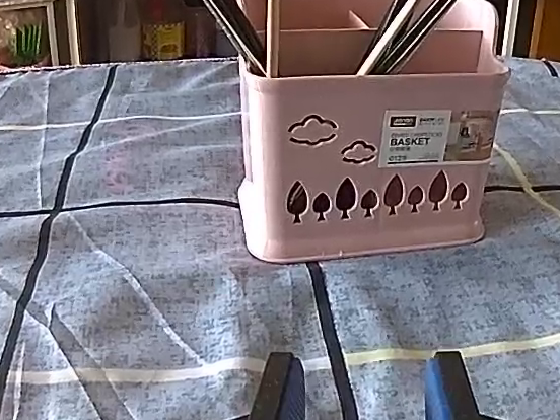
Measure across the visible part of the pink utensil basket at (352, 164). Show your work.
Actual size ≈ 14.2 cm
Opposite edges: (242, 122), (495, 124)
Apparent size = sqrt((495 - 242)^2 + (124 - 122)^2) = 253 px
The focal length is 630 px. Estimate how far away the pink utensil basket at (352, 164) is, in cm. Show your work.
Depth = focal length * actual size / apparent size = 630 * 14.2 / 253 = 35.4 cm
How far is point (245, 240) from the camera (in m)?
0.374
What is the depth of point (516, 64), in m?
0.702
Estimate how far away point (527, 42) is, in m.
1.593
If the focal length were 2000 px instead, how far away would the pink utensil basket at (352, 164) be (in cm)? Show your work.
Depth = focal length * actual size / apparent size = 2000 * 14.2 / 253 = 112.3 cm
